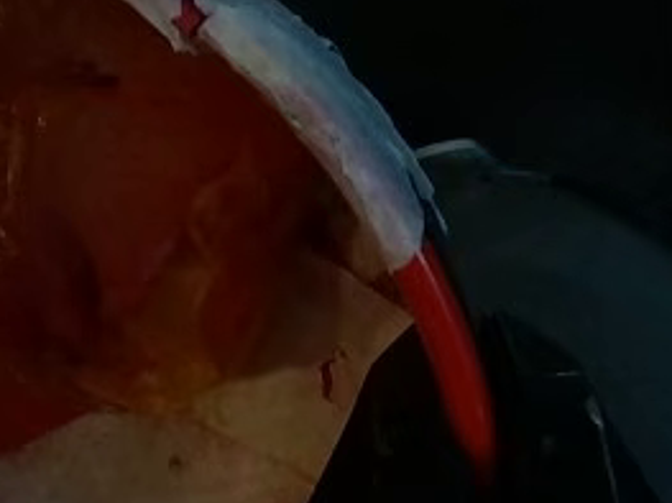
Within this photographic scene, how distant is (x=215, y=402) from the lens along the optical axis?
14.6 cm

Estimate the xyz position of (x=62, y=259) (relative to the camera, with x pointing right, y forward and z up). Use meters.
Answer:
(-0.034, 0.133, -0.001)

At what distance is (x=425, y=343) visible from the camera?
8.0cm

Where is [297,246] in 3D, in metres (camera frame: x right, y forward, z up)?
(-0.005, 0.131, 0.001)

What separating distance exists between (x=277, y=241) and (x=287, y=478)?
0.04m

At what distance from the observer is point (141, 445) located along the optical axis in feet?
0.50

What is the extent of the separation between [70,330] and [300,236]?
0.03 metres

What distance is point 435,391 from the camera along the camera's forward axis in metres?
0.08

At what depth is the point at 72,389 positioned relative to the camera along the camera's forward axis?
0.15 m

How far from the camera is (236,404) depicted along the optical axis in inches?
5.70

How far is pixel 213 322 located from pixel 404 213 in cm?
5.8

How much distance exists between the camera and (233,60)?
75 millimetres

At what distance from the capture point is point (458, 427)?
0.08m

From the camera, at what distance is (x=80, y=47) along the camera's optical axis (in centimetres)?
12.2

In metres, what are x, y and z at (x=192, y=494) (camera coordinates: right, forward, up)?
(-0.020, 0.149, -0.034)
